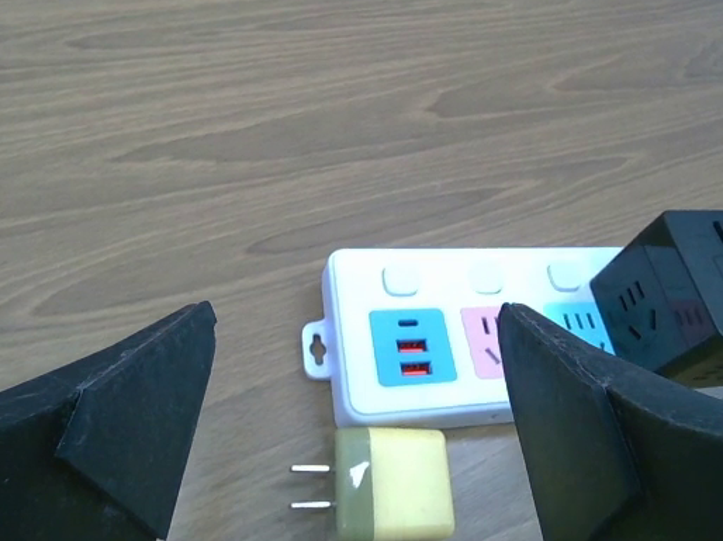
(1) Sweeping your gaze down the frame from its upper edge, which would you notice first, the plug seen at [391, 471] or the black cube adapter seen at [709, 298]?
Solution: the black cube adapter
(2) To avoid crossing, the arm entering from the image's left edge should take which object, the plug or the black cube adapter?
Solution: the plug
(3) Which way would a fan aimed from the black cube adapter at the white power strip push the air, left or right as seen by the camera?
Solution: left
